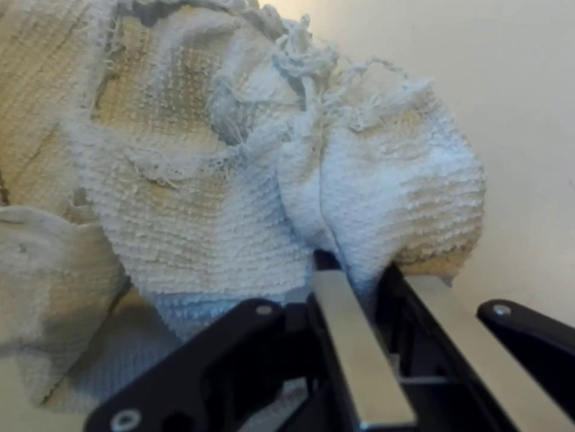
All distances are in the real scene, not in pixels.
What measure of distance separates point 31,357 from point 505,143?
0.260 m

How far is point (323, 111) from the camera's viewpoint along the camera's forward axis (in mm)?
150

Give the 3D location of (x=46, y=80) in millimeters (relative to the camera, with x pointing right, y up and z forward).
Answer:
(-121, 68, 218)

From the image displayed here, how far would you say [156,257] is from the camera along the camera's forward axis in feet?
0.493

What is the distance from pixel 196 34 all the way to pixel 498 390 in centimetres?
17.3

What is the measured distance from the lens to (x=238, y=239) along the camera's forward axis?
15.8 centimetres

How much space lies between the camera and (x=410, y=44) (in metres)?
0.231

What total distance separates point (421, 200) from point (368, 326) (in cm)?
4.6

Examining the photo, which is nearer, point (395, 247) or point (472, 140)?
point (395, 247)

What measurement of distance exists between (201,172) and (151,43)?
75mm

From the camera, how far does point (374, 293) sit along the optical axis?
138 mm

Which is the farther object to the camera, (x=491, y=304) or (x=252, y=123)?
(x=252, y=123)

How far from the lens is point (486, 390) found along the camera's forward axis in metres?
0.086

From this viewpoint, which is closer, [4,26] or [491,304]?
[491,304]

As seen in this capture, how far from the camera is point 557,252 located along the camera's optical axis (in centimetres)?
25.5

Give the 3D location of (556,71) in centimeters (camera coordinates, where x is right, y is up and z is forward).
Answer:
(14.2, 7.7, 23.8)

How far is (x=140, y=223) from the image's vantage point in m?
0.153
